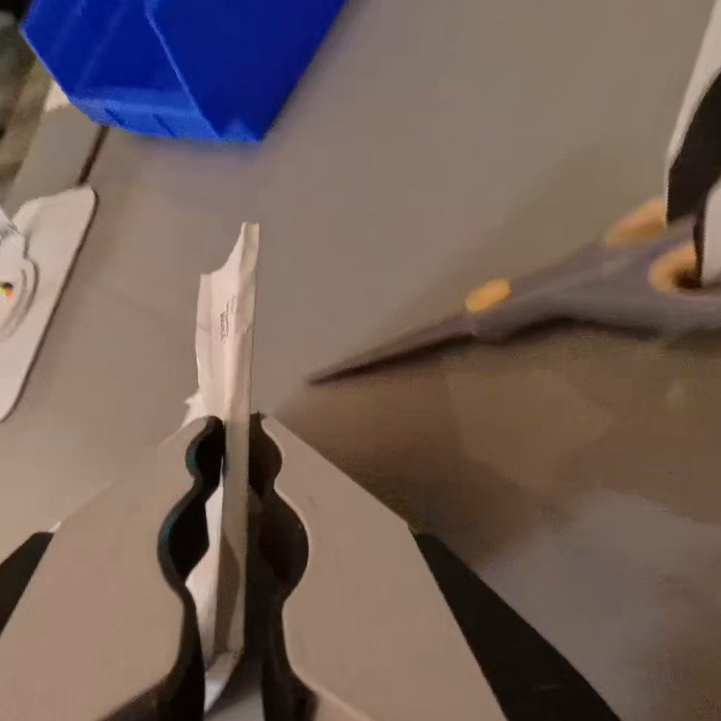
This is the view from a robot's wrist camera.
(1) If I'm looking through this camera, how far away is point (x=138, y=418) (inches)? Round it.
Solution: 14 in.
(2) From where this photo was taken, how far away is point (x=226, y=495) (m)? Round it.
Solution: 0.13 m.
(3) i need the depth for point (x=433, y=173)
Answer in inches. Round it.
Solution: 12 in.
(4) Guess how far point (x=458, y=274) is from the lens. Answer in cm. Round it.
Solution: 28 cm.
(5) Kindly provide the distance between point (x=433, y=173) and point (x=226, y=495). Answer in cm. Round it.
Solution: 23 cm.
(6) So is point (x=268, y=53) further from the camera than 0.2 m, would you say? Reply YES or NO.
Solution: YES.
